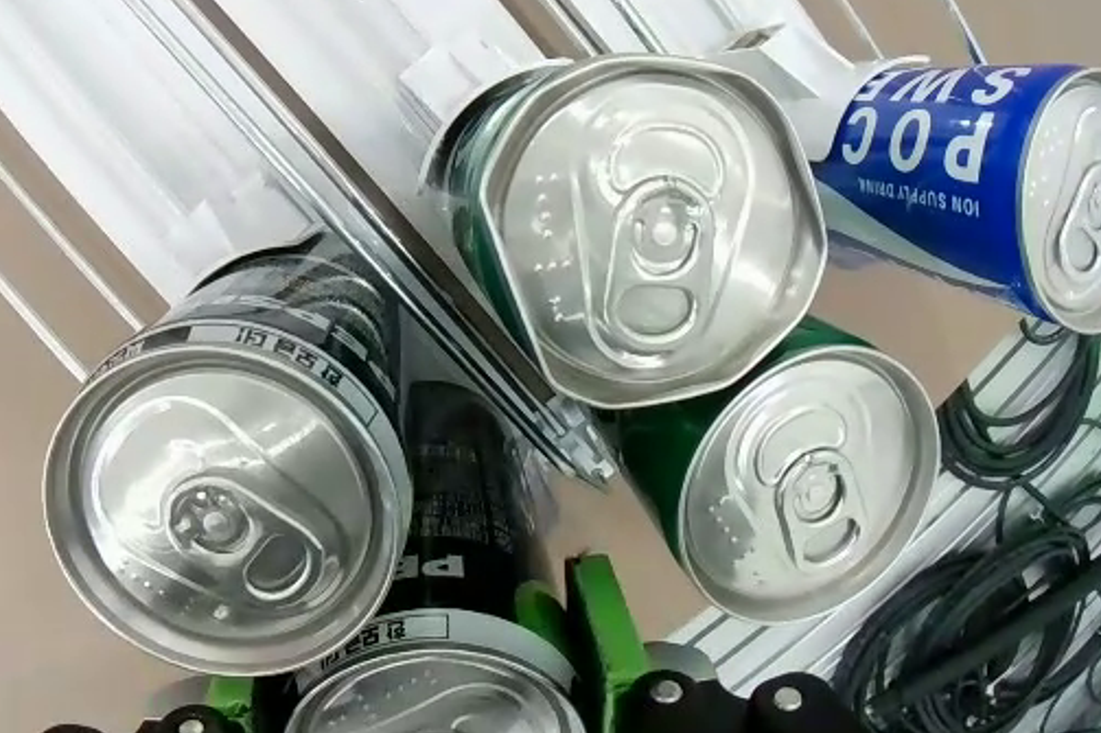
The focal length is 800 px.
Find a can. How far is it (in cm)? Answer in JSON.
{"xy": [228, 482], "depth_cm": 10.5}
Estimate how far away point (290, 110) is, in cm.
22.2
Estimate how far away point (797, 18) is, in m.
0.224
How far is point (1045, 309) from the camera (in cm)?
11.6
